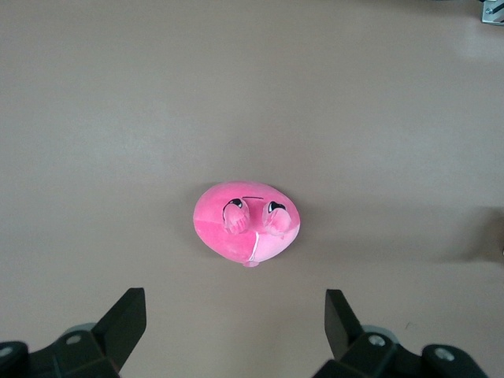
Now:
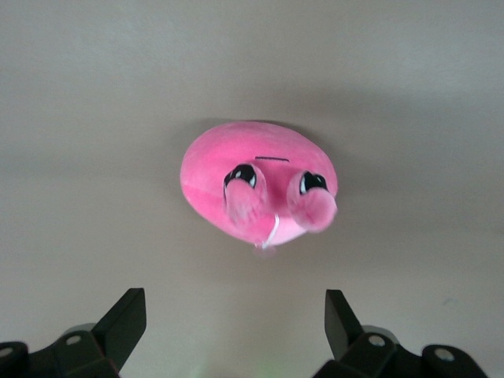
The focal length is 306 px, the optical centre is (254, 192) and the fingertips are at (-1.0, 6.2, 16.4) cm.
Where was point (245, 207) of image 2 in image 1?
[235, 218]
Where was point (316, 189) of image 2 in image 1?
[278, 208]
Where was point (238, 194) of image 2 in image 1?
[231, 211]
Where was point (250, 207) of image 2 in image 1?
[238, 218]
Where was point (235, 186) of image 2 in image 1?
[229, 207]
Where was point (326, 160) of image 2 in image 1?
[289, 202]
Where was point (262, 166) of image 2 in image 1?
[246, 201]
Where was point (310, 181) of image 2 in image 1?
[274, 205]
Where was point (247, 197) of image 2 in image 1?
[237, 212]
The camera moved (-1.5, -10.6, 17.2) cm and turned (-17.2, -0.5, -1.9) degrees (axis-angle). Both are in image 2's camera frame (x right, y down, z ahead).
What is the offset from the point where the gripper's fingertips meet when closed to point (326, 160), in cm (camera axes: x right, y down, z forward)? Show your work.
In image 1: (289, 202)
Lens distortion: small
Corrected for the turn = (289, 202) rotated by (17.2, 0.5, 1.9) degrees = (294, 109)
Disparity in y = 109 − 160 = -51 px
Pixels from centre = 109 − 192 = -83 px
Depth = (focal length × move down − pixels from centre × move ahead) / disparity = (306 × (-10.6) − (-83) × 17.2) / (-51) = (-3243.6 − (-1427.6)) / (-51) = -1816 / (-51) = 35.6 cm
Right of the camera = (x − centre x) × depth / focal length = (326 − 254) × 35.6 / 306 = 8.4 cm
Down from the camera = (y − centre y) × depth / focal length = (160 − 192) × 35.6 / 306 = -3.7 cm
Offset = (right, down, depth) − fingertips = (8.4, -3.7, 35.6) − (-1.0, 6.2, 16.4) = (9.4, -9.9, 19.2) cm
Between the fingers? no
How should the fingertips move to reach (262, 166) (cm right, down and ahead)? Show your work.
In image 1: (246, 201)
Lens distortion: small
Corrected for the turn = (246, 201) rotated by (17.2, 0.5, 1.9) degrees = (250, 107)
Disparity in y = 107 − 166 = -59 px
Pixels from centre = 107 − 192 = -85 px
Depth = (focal length × move down − pixels from centre × move ahead) / disparity = (306 × (-10.6) − (-85) × 17.2) / (-59) = (-3243.6 − (-1462)) / (-59) = -1781.6 / (-59) = 30.2 cm
Right of the camera = (x − centre x) × depth / focal length = (262 − 254) × 30.2 / 306 = 0.8 cm
Down from the camera = (y − centre y) × depth / focal length = (166 − 192) × 30.2 / 306 = -2.6 cm
Offset = (right, down, depth) − fingertips = (0.8, -2.6, 30.2) − (-1.0, 6.2, 16.4) = (1.8, -8.8, 13.8) cm
Between the fingers? no
